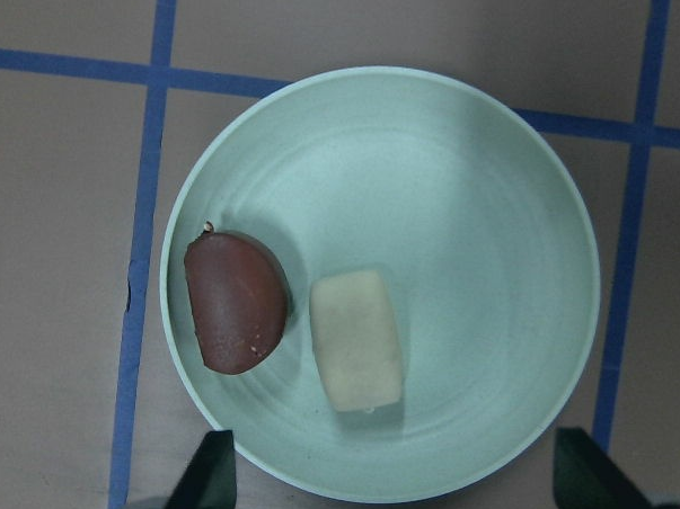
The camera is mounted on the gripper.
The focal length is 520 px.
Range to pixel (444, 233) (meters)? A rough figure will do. 0.26 meters
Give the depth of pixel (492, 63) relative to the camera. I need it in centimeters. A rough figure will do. 25 centimeters
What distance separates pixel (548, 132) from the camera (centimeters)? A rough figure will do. 25 centimeters
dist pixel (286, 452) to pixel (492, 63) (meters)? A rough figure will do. 0.21 meters
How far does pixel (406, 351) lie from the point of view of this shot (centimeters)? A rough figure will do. 26 centimeters
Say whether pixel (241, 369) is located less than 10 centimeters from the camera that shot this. no
